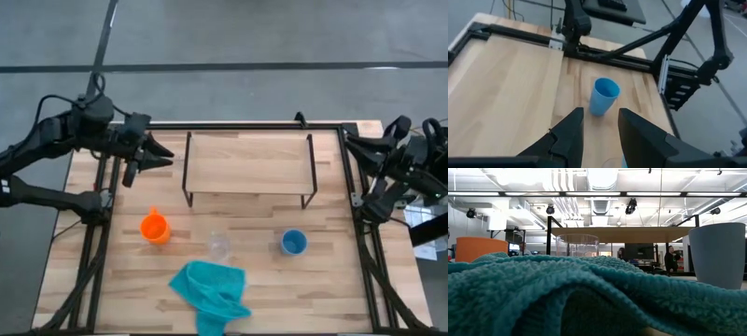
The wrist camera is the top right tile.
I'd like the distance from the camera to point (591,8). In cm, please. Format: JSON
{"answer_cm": 96.8}

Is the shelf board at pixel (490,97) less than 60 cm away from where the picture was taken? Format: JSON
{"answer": true}

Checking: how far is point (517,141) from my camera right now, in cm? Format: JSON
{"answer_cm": 32.8}

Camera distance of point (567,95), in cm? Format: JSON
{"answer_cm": 63.3}

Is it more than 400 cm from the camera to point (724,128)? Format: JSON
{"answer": false}

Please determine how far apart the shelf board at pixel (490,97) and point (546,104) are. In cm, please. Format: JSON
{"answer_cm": 10.7}

